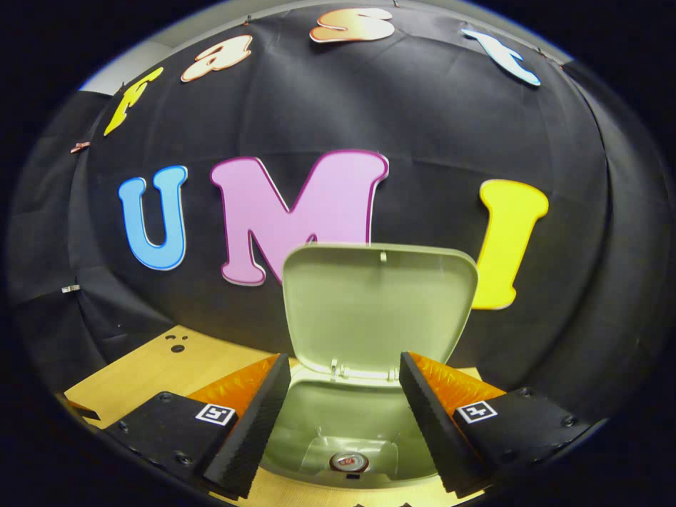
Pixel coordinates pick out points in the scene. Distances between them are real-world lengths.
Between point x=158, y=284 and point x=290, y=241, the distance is 53.5 centimetres.
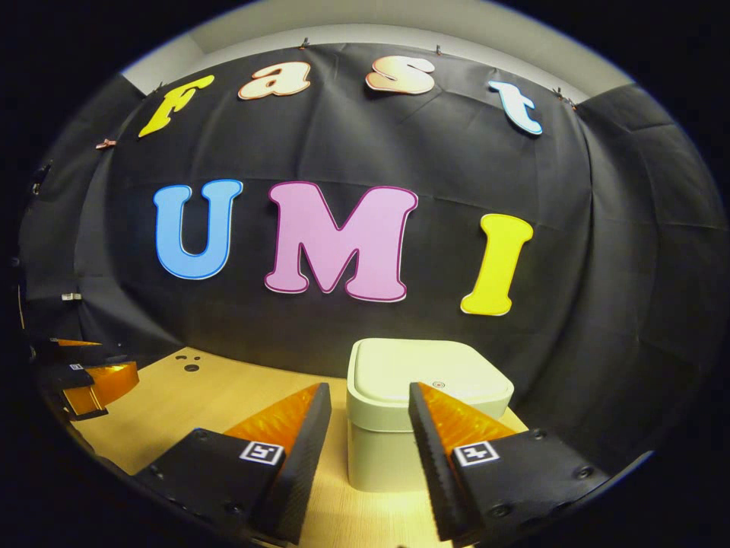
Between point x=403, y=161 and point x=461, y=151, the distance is 15.7 centimetres.
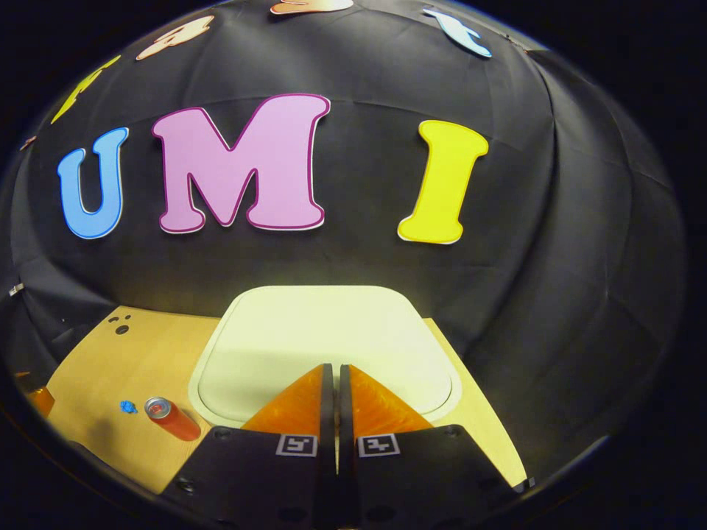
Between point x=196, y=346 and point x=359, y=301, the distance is 49.9 centimetres.
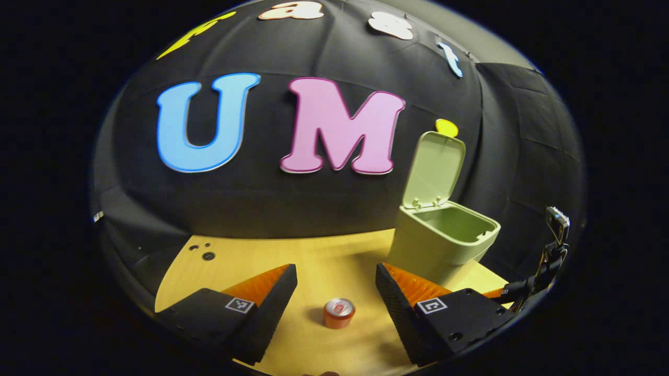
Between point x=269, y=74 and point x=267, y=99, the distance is 8.8 centimetres.
